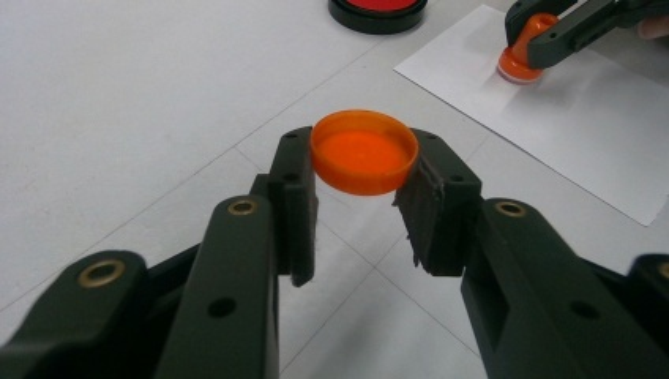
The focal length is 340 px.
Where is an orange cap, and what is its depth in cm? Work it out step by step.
Location: (363, 150)
Edge pixels: (313, 152), (418, 152)
Size in pixels = 418 - 313 = 105 px
True size: about 3.1 cm
Distance from the camera = focal length * true size / size in pixels = 340 * 3.1 / 105 = 10.0 cm
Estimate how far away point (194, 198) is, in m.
0.154
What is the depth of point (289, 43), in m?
0.217
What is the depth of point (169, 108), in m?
0.184
